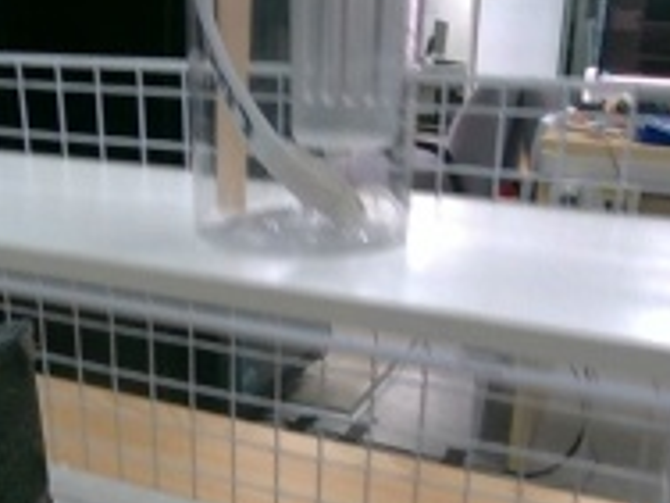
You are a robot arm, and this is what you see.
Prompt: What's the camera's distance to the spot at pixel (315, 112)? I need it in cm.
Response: 22.6 cm.

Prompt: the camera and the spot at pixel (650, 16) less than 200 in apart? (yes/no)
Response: Yes.

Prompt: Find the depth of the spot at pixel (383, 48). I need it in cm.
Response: 22.5 cm.

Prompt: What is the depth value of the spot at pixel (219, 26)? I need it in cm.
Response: 22.8 cm.

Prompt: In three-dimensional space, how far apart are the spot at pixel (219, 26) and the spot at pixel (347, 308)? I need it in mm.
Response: 90 mm.

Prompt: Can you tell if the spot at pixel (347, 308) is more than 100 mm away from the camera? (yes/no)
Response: Yes.

